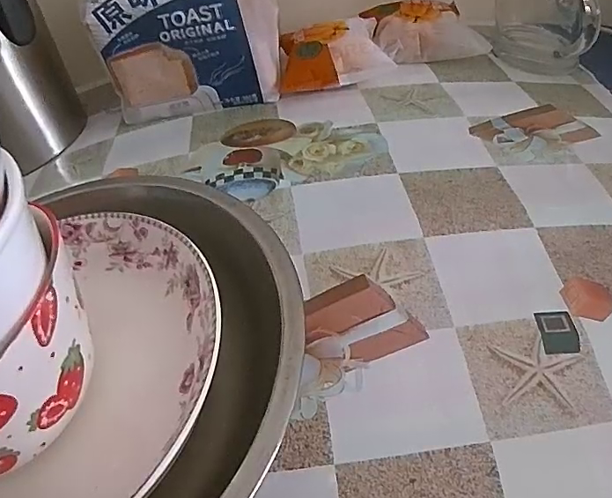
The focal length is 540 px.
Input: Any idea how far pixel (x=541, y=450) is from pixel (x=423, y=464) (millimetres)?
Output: 53 mm or so.
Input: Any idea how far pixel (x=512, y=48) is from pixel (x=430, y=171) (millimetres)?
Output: 212 mm or so.
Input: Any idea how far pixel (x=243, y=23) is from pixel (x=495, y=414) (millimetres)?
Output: 311 mm or so.
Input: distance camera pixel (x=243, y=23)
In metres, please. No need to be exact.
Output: Somewhere near 0.38 m.
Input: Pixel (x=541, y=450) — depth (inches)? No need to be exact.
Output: Approximately 8 in.
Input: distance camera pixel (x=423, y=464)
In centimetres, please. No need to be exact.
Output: Depth: 20 cm.
